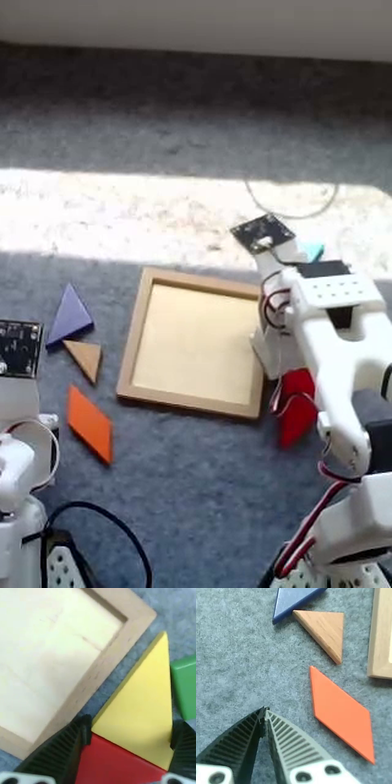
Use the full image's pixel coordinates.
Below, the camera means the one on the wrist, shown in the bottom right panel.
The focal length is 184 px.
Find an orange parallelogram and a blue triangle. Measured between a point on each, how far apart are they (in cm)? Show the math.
Orange parallelogram: at (341, 714), depth ≈ 12.0 cm
Blue triangle: at (293, 598), depth ≈ 12.5 cm
Difference in the image plane ≈ 8.3 cm
Depth difference = 12.5 − 12.0 = 0.5 cm
Distance = √(difference in the image plane² + depth difference²) = √(8.3² + 0.5²) = 8.3 cm
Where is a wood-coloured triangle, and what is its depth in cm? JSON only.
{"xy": [324, 629], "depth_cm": 12.4}
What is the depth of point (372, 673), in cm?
12.1
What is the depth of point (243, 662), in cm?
13.4
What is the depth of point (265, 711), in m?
0.125
